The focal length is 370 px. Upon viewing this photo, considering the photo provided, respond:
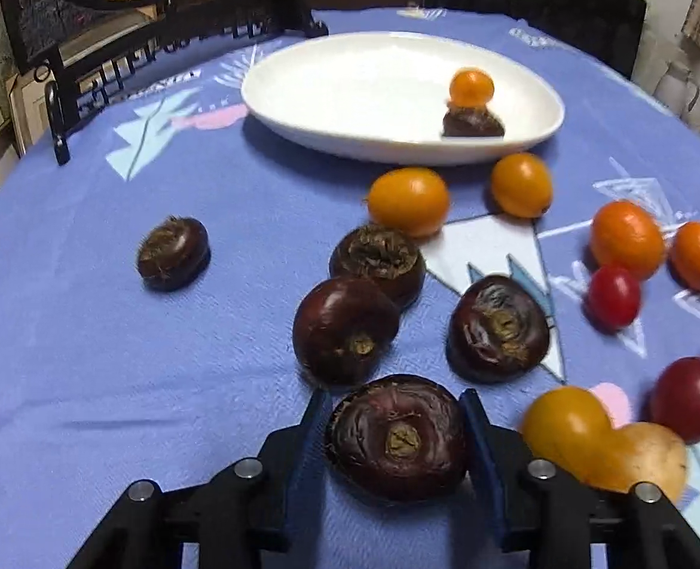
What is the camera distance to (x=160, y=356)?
6.03 inches

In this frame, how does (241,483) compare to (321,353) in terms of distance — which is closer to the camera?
(241,483)

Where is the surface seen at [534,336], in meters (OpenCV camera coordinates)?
(0.072, 0.020, 0.130)

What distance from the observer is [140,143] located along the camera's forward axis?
0.922 ft

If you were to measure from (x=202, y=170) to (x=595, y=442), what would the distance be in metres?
0.27

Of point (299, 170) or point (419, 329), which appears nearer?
point (419, 329)

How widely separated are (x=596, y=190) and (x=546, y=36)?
49.3cm

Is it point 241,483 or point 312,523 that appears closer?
point 241,483

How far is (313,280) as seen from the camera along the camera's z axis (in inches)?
6.86

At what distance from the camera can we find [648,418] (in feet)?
0.38

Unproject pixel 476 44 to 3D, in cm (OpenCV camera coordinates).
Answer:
(15.9, -33.2, 40.2)

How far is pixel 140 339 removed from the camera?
0.16 metres

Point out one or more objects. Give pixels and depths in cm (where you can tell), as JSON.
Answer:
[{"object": "white oval plate", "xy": [278, 94], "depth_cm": 27.0}, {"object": "dark brown water chestnut", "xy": [399, 439]}]

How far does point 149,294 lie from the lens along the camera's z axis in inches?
6.91

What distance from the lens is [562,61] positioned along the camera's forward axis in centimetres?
38.2

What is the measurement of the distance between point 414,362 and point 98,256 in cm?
20.4

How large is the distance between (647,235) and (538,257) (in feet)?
0.20

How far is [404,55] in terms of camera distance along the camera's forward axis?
0.33m
